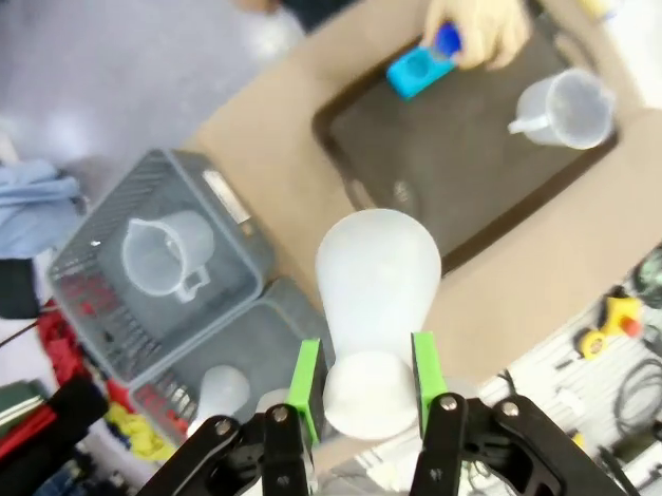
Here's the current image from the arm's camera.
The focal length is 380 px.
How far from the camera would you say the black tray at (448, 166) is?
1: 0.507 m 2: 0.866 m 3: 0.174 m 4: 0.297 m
1
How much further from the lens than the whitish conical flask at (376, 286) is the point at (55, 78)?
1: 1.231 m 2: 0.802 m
1
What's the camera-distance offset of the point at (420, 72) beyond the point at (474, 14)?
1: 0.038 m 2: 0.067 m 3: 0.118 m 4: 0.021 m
3
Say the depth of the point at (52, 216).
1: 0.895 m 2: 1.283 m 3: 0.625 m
2
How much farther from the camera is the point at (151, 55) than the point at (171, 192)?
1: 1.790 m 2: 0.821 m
2
